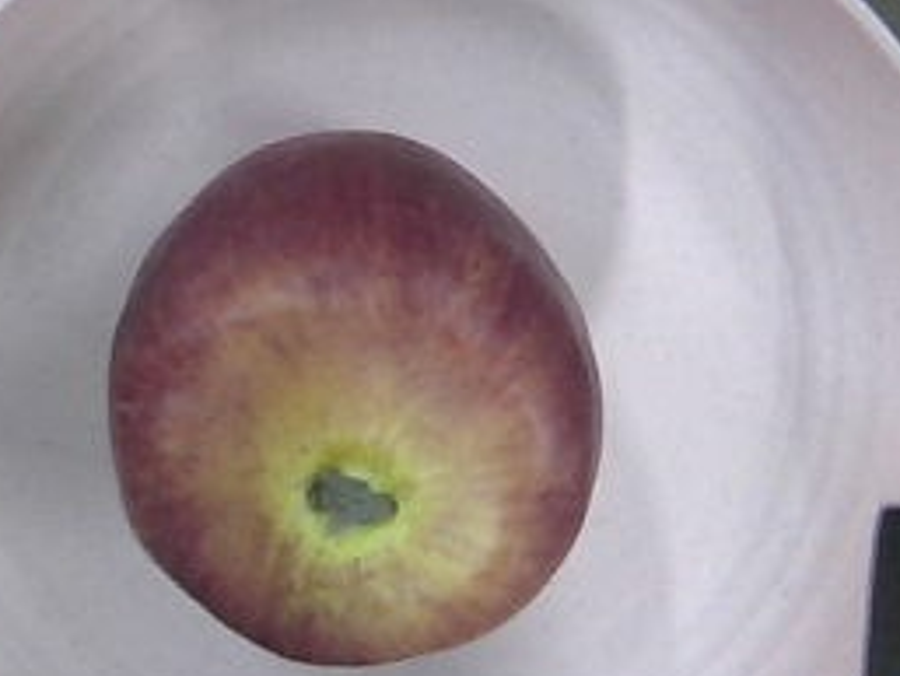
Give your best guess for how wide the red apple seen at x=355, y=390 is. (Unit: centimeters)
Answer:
Somewhere near 7.2 centimeters.
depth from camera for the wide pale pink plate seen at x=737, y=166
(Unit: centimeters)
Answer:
Estimated at 27.6 centimeters.
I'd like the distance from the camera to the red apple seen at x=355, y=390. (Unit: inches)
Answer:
8.5 inches from the camera.
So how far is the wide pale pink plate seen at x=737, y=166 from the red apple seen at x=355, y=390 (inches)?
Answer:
About 3.7 inches.
